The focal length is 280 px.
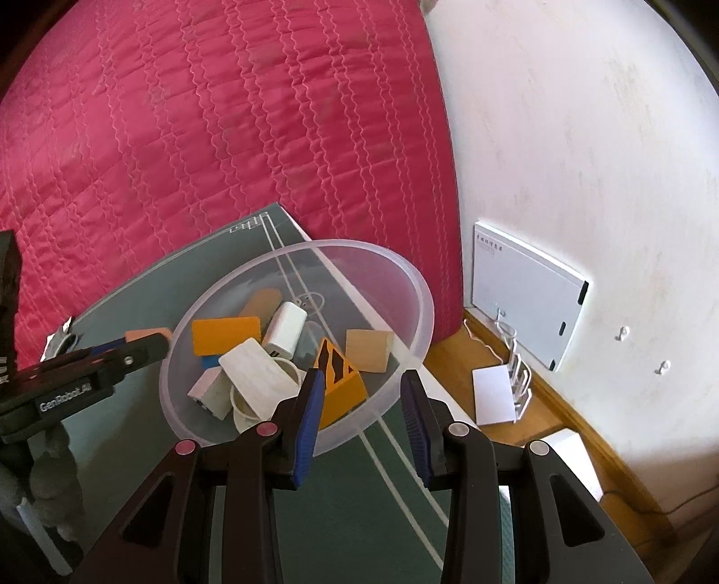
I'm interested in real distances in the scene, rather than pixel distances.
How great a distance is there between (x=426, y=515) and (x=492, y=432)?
0.786 metres

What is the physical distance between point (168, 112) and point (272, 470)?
62.2 centimetres

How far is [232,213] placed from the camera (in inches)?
21.18

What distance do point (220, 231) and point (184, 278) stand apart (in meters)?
0.158

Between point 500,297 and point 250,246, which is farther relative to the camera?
point 500,297

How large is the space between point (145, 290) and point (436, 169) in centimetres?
74.8

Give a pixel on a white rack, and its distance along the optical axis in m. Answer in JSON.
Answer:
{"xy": [517, 382], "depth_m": 0.804}

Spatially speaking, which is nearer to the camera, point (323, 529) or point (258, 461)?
point (258, 461)

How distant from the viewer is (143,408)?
0.219 metres

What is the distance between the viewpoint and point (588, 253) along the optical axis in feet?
1.425

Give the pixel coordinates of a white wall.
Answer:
(584,157)

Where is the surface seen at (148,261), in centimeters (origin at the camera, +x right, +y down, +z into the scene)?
(-48.3, -9.8, 49.4)

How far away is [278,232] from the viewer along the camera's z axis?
440mm

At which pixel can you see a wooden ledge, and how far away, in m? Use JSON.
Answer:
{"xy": [472, 346], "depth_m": 1.011}

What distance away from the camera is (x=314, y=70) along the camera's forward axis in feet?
1.381

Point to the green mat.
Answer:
[135, 431]

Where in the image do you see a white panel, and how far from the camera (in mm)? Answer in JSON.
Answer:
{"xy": [526, 297], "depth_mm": 663}

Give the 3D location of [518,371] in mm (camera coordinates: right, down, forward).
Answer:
(531, 225, 805)

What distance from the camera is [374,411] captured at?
0.136 meters

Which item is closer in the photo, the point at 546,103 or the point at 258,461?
the point at 258,461

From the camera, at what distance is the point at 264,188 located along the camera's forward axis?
1.768 feet

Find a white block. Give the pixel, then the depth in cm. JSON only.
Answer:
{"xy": [256, 375], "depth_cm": 15.9}

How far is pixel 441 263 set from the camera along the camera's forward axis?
865 millimetres
